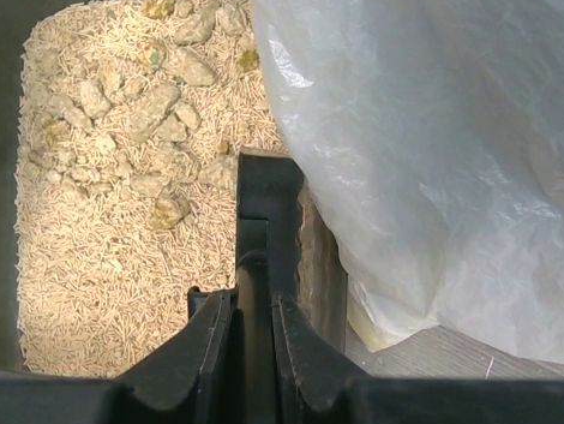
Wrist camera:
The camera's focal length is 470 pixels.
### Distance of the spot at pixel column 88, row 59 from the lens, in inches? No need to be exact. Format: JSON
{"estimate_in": 14}

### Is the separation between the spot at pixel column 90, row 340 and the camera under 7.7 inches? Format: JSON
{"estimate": false}

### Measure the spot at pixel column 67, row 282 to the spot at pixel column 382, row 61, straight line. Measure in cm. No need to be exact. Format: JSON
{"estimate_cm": 28}

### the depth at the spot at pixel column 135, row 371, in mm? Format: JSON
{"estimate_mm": 82}

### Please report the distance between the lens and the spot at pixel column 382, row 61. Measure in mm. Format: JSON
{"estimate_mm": 153}

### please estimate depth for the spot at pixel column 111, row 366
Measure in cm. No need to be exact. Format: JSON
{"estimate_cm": 32}

